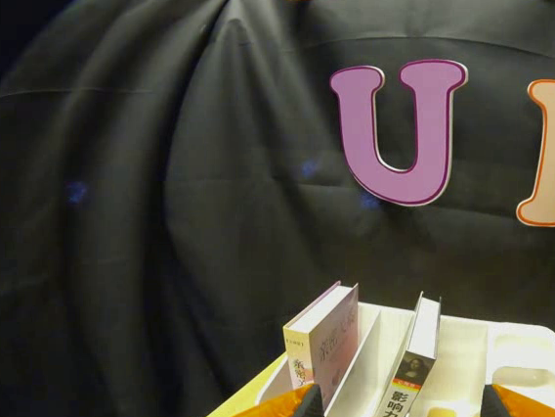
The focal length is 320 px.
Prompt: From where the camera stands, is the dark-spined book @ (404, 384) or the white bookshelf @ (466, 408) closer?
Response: The dark-spined book.

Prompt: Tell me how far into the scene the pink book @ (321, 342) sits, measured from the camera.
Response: 12.0 inches.

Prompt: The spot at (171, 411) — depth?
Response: 24.3 inches.

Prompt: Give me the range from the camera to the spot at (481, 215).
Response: 18.5 inches.

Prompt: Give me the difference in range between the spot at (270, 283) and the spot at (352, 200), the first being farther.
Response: 4.6 inches.

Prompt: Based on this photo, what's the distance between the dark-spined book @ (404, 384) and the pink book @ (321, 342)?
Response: 4.0 inches.

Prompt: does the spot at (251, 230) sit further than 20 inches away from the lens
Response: Yes.

